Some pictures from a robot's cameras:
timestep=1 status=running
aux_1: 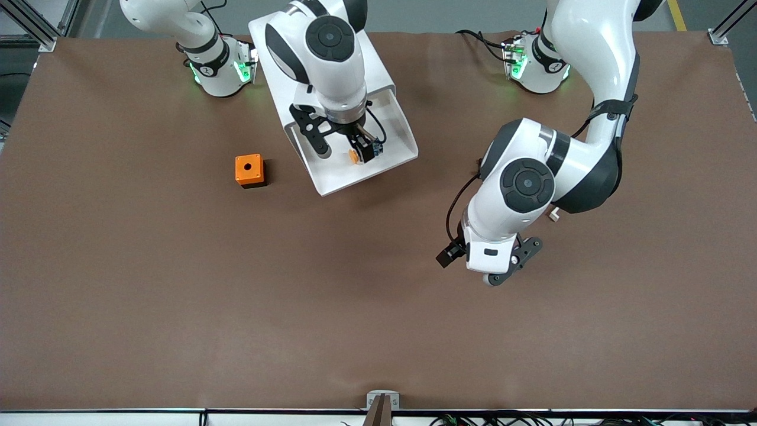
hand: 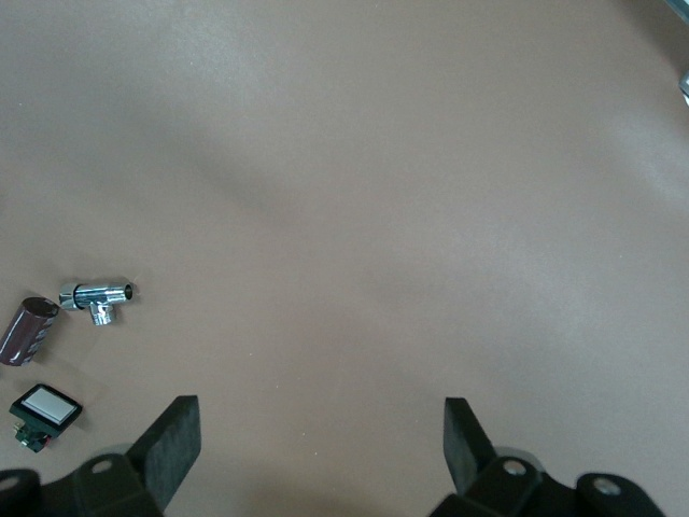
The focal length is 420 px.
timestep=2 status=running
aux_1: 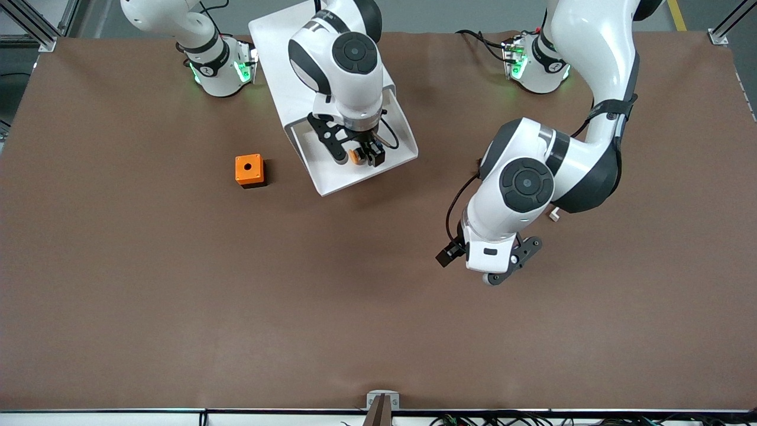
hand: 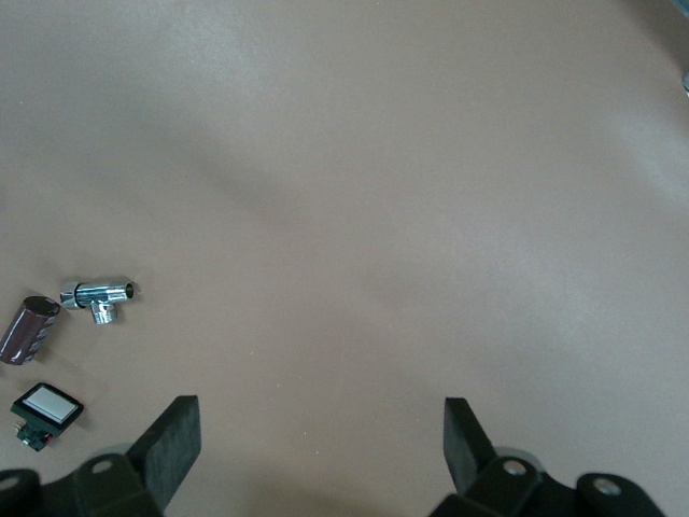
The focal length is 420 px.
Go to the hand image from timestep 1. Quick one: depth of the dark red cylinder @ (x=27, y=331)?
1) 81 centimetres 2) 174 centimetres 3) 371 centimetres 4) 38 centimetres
4
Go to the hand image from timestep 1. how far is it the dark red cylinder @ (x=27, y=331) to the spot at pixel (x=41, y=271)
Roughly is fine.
6 centimetres
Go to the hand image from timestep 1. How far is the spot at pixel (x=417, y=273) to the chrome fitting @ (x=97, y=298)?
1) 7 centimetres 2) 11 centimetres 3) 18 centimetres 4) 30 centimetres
4
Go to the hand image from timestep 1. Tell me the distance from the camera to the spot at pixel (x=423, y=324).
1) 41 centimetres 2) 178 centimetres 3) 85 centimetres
1
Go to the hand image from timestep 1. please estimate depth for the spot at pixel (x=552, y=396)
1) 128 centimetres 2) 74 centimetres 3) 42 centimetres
3
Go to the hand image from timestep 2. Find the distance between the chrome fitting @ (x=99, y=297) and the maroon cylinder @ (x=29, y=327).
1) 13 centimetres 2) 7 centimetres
2
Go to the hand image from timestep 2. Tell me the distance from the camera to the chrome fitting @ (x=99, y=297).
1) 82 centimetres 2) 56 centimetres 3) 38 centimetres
3
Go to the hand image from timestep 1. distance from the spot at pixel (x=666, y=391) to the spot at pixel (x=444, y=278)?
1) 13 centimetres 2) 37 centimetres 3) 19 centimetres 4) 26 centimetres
4
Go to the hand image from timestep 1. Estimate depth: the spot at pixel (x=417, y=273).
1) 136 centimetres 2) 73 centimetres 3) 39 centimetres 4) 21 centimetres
3
